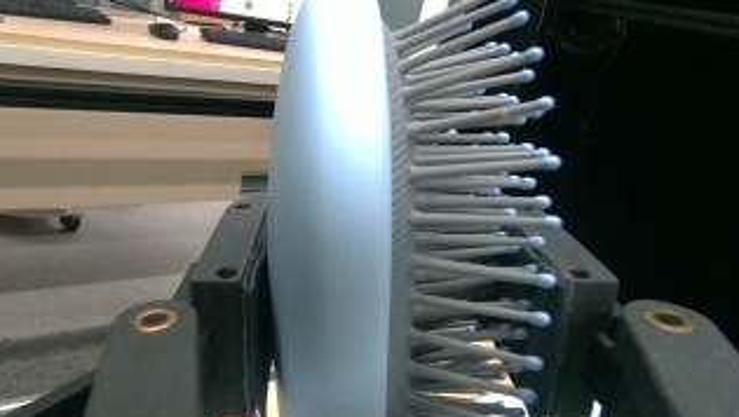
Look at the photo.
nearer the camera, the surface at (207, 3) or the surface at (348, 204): The surface at (348, 204).
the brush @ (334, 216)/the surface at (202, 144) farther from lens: The surface at (202, 144).
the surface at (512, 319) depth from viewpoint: 0.08 metres.
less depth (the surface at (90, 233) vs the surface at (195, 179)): The surface at (195, 179).
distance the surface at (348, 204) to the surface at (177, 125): 1.31 metres.
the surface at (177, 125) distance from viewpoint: 1.26 metres.
